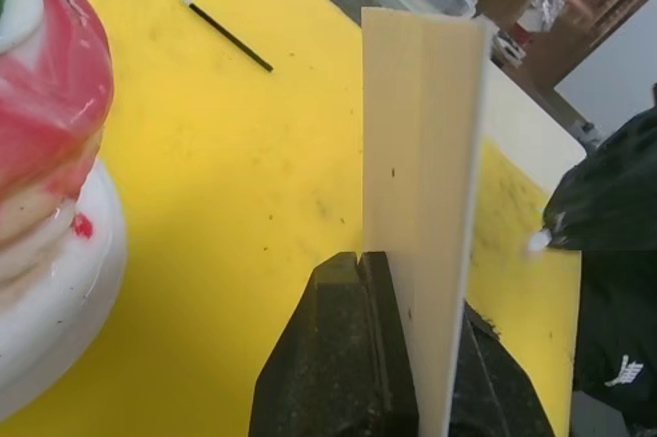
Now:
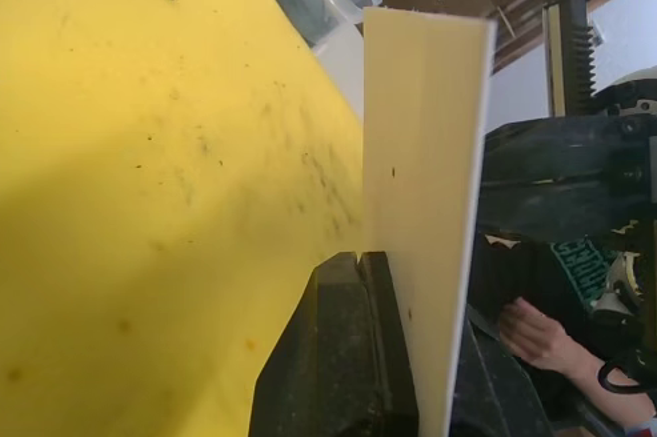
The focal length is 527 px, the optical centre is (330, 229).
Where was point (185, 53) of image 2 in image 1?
[290, 121]
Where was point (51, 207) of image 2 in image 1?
[194, 310]
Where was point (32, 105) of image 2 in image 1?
[165, 218]
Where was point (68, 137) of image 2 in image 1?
[199, 239]
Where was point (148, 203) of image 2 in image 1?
[278, 282]
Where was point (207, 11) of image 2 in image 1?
[303, 71]
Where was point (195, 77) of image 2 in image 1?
[302, 142]
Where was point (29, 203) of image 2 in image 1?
[176, 311]
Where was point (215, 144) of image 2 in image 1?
[332, 204]
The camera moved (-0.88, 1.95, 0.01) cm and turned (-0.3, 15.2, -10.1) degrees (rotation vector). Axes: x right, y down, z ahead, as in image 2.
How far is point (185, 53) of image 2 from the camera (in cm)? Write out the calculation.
In image 1: (290, 121)
Lens distortion: small
Corrected for the turn = (290, 121) rotated by (0.3, -15.2, 10.1) degrees = (165, 94)
Shift in y = 94 − 53 = 41 px
Pixels from centre = 94 − 229 = -135 px
Depth = (focal length × move down − pixels from centre × move ahead) ÷ shift = (527 × 1.95 − (-135) × 0.01) ÷ 41 = (1027.65 − (-1.35)) ÷ 41 = 1029 ÷ 41 = 25.1 cm
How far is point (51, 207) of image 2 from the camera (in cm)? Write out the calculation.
In image 1: (194, 310)
Lens distortion: small
Corrected for the turn = (194, 310) rotated by (0.3, -15.2, 10.1) degrees = (17, 275)
Shift in y = 275 − 207 = 68 px
Pixels from centre = 275 − 229 = 46 px
Depth = (focal length × move down − pixels from centre × move ahead) ÷ shift = (527 × 1.95 − 46 × 0.01) ÷ 68 = (1027.65 − 0.46) ÷ 68 = 1027.19 ÷ 68 = 15.1 cm
